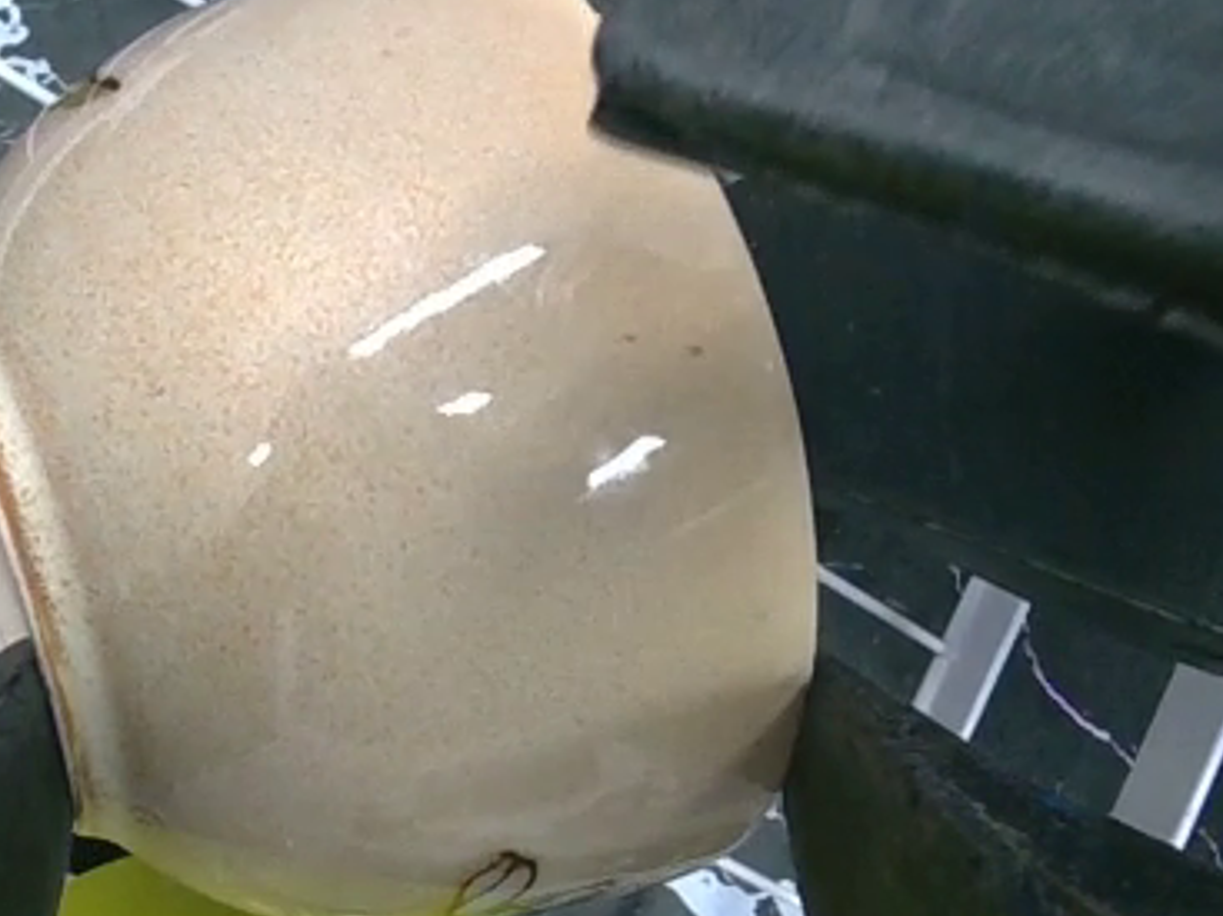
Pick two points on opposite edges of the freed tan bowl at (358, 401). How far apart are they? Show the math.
True size ≈ 8.8 cm
Edge pixels: (221, 1), (523, 908)
Size in pixels = √((523 - 221)² + (908 - 1)²) = 956 px
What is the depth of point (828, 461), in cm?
13.0
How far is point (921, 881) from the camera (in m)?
0.105
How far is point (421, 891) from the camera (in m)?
0.128
